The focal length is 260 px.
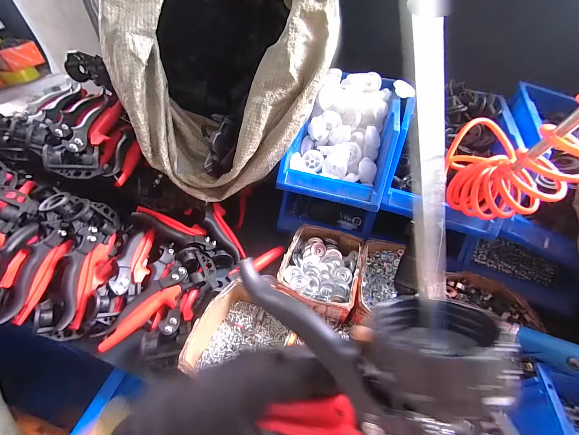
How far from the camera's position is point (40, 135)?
1.465 ft

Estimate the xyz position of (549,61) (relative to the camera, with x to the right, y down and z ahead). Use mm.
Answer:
(578, -347, 569)

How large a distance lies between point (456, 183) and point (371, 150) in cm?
18.4

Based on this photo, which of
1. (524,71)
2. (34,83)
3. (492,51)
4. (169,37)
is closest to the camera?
(169,37)

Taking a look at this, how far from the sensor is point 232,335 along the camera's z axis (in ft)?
1.423

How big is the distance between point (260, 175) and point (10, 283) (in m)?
0.412

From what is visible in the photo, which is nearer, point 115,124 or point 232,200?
point 115,124

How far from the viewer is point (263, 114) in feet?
1.277

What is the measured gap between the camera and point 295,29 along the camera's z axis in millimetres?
357

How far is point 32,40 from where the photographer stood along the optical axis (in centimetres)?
112.3

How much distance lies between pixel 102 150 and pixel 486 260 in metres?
0.781

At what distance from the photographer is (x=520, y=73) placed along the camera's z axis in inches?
24.28

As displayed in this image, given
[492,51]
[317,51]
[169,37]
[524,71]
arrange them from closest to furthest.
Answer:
[317,51] → [169,37] → [524,71] → [492,51]

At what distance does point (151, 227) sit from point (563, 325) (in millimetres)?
820

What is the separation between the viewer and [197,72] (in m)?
0.534

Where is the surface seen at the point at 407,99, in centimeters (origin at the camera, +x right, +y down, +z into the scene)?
(24.9, -24.8, 54.0)

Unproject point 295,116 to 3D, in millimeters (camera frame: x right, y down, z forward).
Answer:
(10, -158, 399)

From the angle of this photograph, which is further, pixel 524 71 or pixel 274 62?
pixel 524 71

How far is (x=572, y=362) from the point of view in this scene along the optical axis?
31.0 cm

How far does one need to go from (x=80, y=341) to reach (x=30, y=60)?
1.411 meters

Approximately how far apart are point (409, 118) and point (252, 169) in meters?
0.311

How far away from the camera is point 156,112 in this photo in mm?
455
